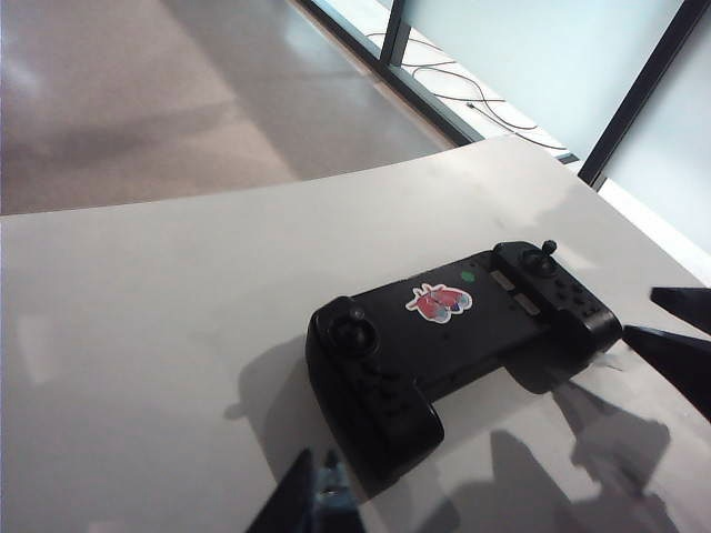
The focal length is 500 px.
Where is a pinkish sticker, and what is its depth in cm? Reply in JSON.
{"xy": [439, 301], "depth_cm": 34.7}
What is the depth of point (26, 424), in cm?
25.8
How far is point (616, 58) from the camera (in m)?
1.401
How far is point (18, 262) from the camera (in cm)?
32.3
